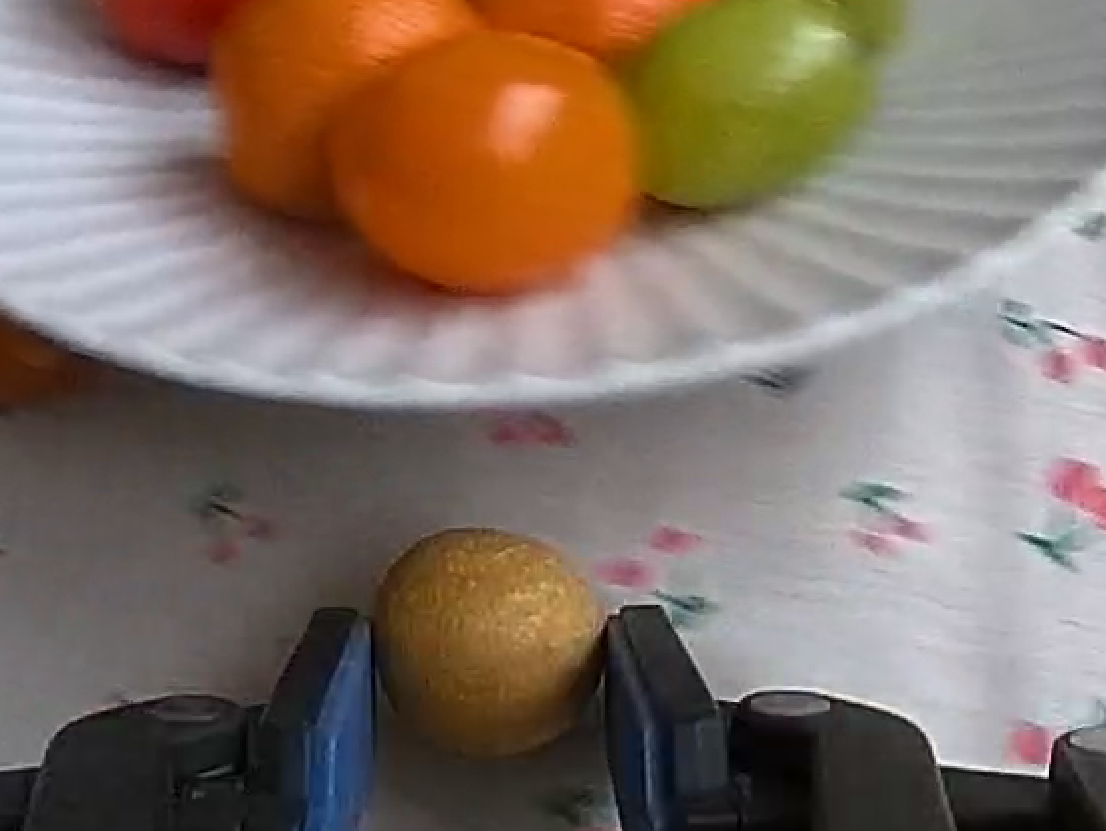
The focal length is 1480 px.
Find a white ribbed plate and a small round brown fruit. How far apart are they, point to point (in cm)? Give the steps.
White ribbed plate: at (24, 147), depth: about 20.6 cm
Small round brown fruit: at (490, 637), depth: about 13.7 cm
Gap across the image: about 8.6 cm
Depth gap = 20.6 - 13.7 = 6.9 cm
Distance = sqrt(gap across the image^2 + depth gap^2) = sqrt(8.6^2 + 6.9^2) = 11.0 cm
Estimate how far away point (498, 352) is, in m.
0.158
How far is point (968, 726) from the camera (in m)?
0.162
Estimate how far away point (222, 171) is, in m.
0.215
